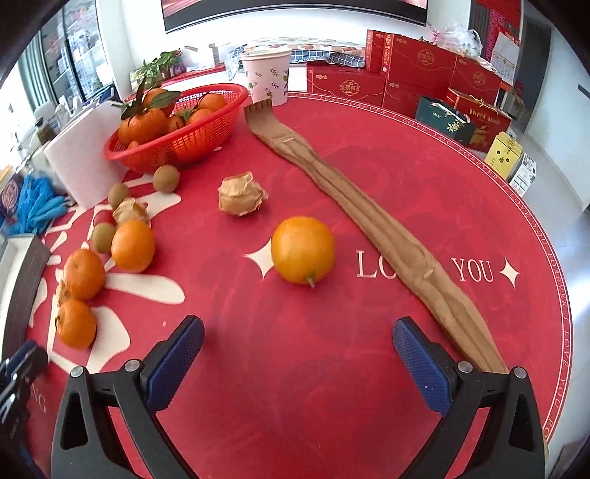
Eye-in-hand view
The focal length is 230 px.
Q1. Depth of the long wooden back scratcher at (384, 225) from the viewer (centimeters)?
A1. 13.9cm or so.

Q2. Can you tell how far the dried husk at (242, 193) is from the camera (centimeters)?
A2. Roughly 13.8cm.

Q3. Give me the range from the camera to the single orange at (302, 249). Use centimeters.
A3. Maybe 10.7cm.

